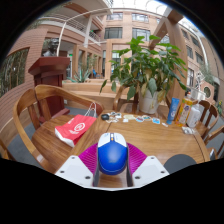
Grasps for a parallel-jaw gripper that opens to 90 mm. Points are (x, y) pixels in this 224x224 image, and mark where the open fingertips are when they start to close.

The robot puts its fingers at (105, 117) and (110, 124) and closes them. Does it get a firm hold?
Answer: No

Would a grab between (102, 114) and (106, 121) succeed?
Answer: Yes

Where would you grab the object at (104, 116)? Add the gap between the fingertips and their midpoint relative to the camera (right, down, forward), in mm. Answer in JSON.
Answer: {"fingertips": [[99, 117], [111, 118]], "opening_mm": 64, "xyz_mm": [-37, 34, 472]}

